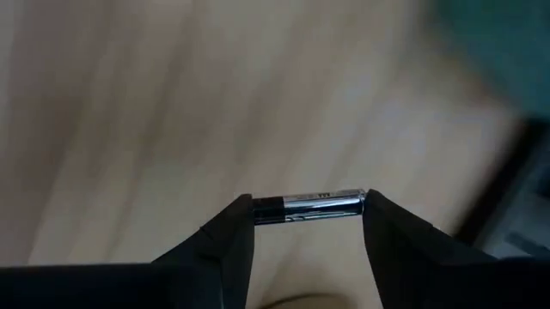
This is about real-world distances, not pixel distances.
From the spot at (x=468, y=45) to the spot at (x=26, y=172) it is 20.0cm.
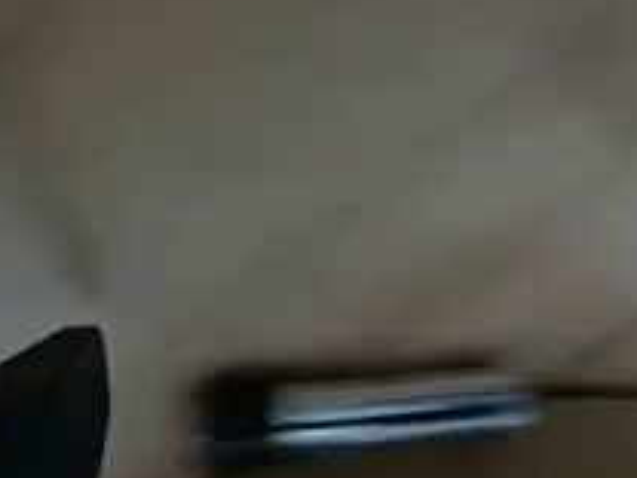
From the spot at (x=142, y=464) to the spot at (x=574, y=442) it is 6.0cm.
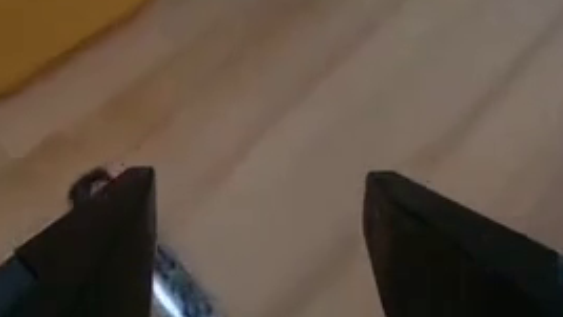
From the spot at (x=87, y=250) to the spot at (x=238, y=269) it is 7.6cm.
